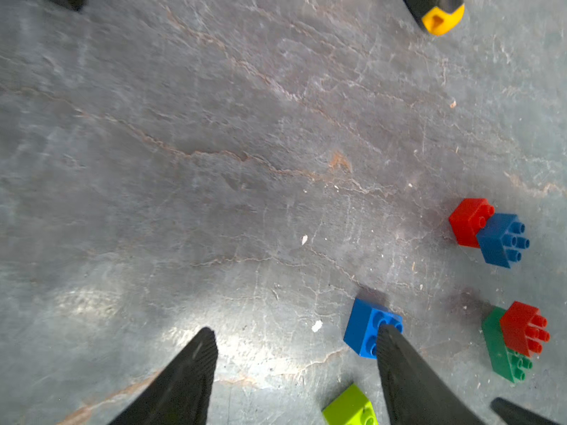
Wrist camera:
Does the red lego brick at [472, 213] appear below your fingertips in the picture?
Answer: no
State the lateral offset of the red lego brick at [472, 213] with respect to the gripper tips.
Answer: 161 mm right
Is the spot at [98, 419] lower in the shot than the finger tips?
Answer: yes
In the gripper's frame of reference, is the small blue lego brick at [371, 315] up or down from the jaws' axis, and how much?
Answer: 51 mm down
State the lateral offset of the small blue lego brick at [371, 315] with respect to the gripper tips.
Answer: 55 mm right
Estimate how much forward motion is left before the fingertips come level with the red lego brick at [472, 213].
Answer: roughly 125 mm
